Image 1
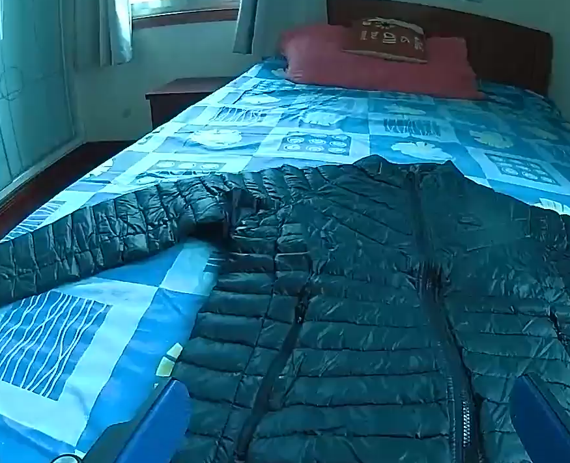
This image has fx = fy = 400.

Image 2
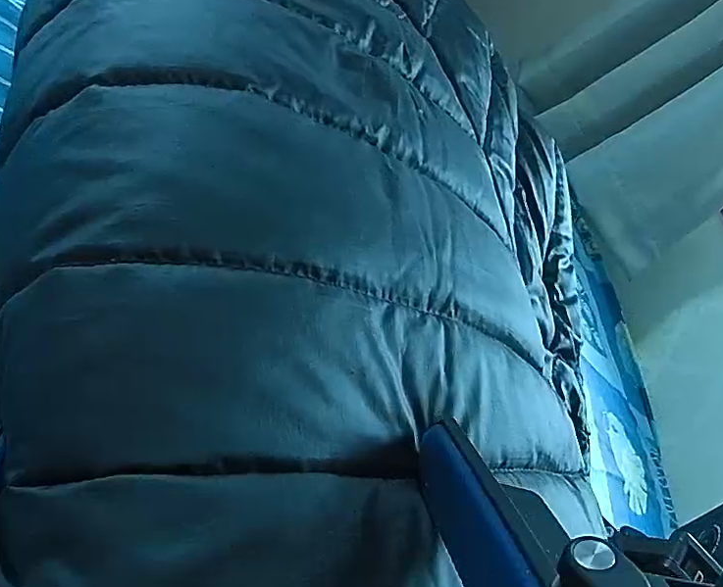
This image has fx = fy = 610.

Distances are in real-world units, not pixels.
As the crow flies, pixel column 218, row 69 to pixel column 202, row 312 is 61 mm.
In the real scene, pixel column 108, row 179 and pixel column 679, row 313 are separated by 980 mm, point to point.
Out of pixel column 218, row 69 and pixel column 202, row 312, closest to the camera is pixel column 202, row 312.
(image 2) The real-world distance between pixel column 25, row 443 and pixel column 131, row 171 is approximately 54 mm.
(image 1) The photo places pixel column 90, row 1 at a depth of 1876 mm.
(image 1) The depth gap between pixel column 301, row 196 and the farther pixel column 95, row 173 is 150 mm.
